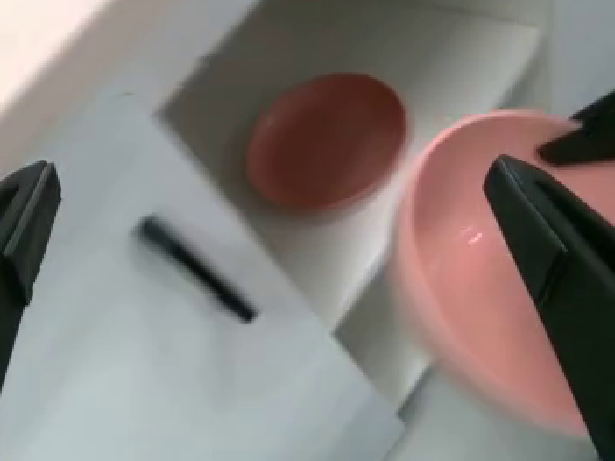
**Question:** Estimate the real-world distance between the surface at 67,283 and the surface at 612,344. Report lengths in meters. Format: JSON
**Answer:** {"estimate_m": 0.215}

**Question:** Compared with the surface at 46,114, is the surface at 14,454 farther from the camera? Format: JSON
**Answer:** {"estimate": true}

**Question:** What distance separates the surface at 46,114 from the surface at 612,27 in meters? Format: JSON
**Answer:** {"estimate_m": 0.517}

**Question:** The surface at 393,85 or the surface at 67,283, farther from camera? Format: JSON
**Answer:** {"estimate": "surface at 393,85"}

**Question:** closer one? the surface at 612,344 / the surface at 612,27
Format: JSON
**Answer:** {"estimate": "surface at 612,344"}

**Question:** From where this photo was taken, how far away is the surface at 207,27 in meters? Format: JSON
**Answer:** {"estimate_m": 0.246}

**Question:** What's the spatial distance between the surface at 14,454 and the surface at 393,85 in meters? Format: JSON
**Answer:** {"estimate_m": 0.502}

